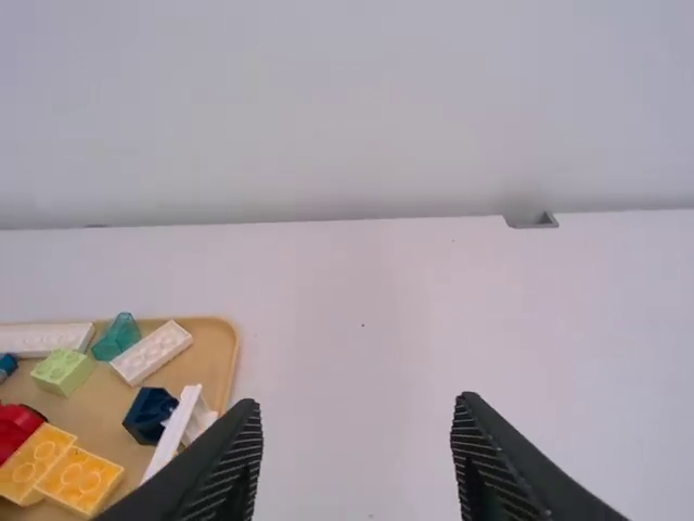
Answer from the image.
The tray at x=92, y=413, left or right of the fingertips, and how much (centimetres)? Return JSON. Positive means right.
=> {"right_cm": -21.7}
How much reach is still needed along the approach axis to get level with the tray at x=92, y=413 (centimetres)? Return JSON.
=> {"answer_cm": 18.5}
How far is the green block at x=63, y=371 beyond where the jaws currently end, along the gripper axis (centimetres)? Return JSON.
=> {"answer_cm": 20.5}
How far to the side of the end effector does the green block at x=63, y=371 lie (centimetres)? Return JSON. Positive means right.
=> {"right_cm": -24.6}
